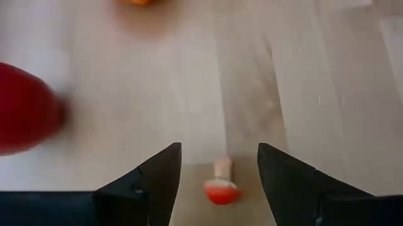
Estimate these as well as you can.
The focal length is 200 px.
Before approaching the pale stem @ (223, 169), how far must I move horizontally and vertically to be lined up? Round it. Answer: 1 centimeter right, 4 centimeters down
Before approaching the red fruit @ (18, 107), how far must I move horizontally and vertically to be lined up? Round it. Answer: 14 centimeters left, 1 centimeter up
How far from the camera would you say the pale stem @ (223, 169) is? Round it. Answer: 16 centimeters
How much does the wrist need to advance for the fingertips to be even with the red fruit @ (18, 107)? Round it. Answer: 4 centimeters
